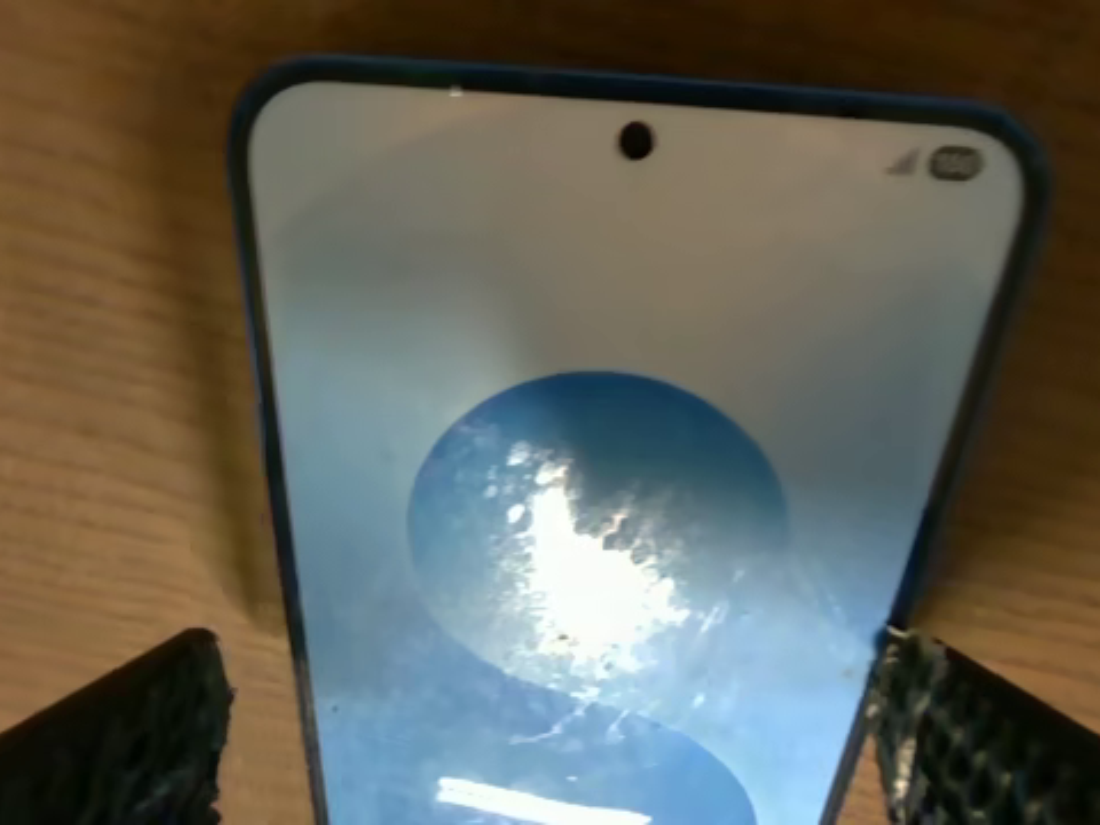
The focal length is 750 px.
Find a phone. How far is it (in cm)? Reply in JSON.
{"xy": [631, 294], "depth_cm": 7.6}
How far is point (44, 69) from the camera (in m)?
0.075
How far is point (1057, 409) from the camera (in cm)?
8.5
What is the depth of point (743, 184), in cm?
7.1
